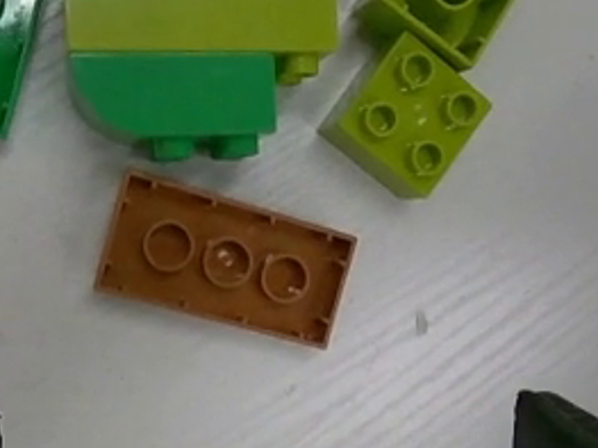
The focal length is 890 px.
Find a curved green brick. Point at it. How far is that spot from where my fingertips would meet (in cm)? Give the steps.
Where the fingertips would meet: pixel (248, 412), depth ≈ 14.9 cm
Curved green brick: pixel (173, 103), depth ≈ 20.5 cm
Forward = object depth − fingertip depth = 20.5 − 14.9 = 5.6 cm
Right of the fingertips ≈ -2.0 cm
Down from the fingertips ≈ -6.5 cm
Total distance = √(forward² + right² + down²) = √(5.6² + (-2.0)² + (-6.5)²) = 8.8 cm
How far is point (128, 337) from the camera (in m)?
0.240
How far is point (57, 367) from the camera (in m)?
0.237
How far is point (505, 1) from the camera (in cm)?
23.0
